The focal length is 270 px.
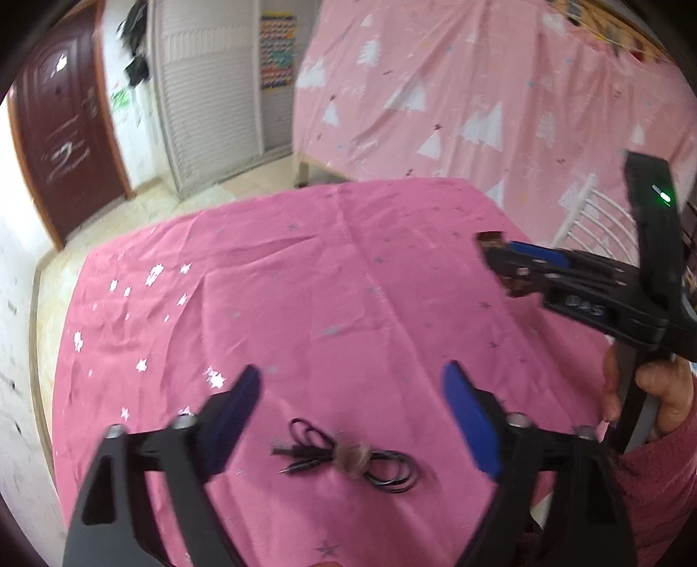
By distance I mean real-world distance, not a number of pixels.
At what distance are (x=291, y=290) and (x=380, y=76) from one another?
4.232 feet

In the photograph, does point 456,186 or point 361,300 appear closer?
point 361,300

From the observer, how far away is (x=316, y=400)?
0.158 m

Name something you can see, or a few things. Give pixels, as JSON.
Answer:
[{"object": "coiled black cable", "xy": [349, 458]}]

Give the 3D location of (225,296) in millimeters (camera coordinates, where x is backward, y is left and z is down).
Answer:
(-202, 102, -1)

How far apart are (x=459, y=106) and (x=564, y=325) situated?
1085mm

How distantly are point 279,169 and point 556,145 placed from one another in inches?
73.89

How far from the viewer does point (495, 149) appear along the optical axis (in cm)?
86.2

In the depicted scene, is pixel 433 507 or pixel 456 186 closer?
pixel 433 507

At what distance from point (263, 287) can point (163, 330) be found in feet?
0.306

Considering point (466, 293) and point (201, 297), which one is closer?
point (201, 297)

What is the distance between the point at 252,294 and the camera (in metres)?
0.206

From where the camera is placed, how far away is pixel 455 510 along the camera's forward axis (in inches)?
4.50

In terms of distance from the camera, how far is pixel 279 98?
1.656 metres

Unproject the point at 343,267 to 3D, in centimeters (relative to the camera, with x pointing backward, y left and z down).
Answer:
(-23.3, 0.6, -2.6)

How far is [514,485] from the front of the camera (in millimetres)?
42

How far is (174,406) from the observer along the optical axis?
0.462 feet

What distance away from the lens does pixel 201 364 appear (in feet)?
0.536
